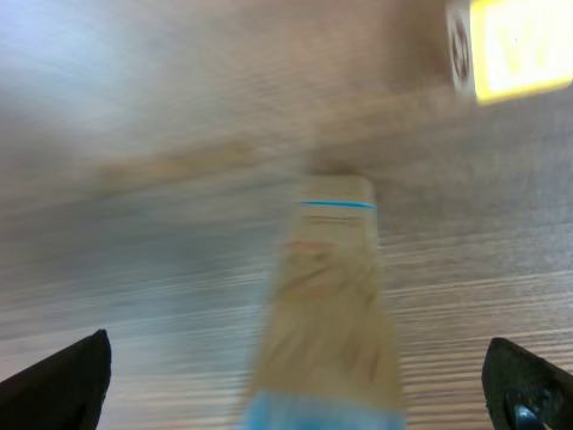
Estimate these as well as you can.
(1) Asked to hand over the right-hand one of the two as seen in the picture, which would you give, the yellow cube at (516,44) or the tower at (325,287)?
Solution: The yellow cube
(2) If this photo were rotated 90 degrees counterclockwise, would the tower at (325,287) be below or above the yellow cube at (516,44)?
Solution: Below
